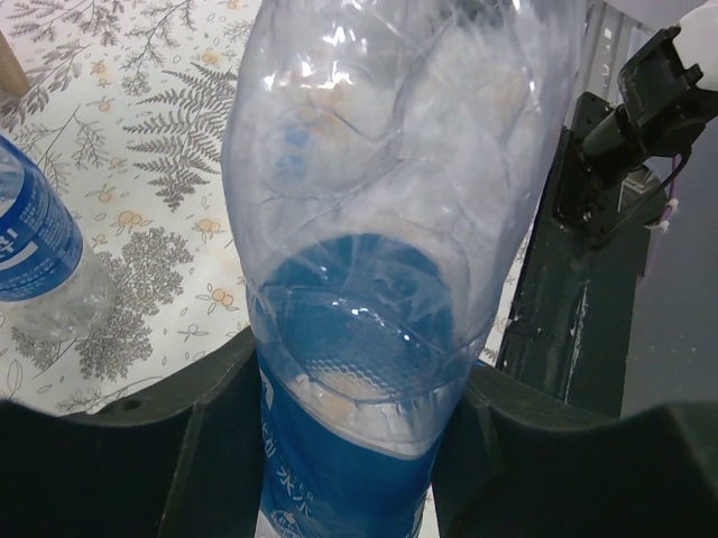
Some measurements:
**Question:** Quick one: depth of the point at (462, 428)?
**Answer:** Roughly 8.4 centimeters.

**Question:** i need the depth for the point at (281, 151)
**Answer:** Roughly 7.3 centimeters.

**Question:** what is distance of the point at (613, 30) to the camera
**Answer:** Roughly 60.5 centimeters.

